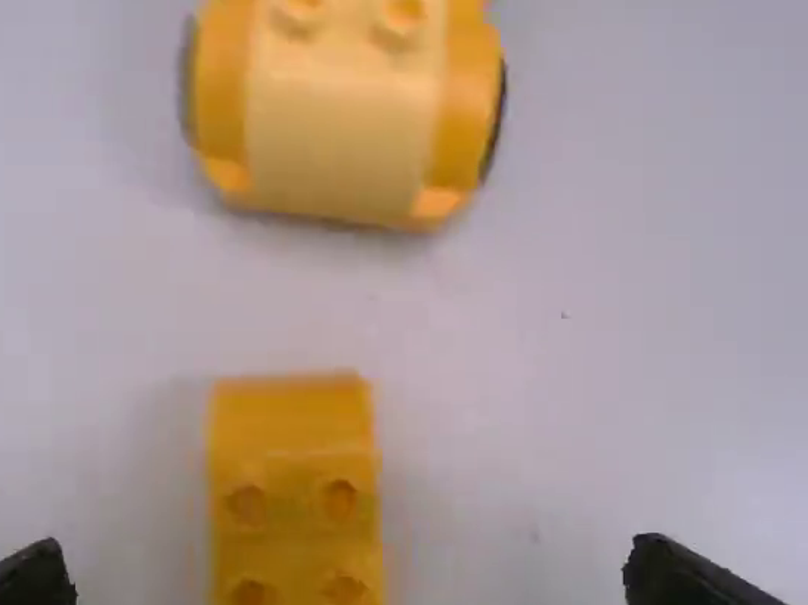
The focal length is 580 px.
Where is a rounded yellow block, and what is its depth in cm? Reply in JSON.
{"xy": [333, 109], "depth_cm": 9.7}
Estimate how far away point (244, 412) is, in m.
0.11
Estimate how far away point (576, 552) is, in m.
0.13
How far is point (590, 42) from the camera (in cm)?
13.9
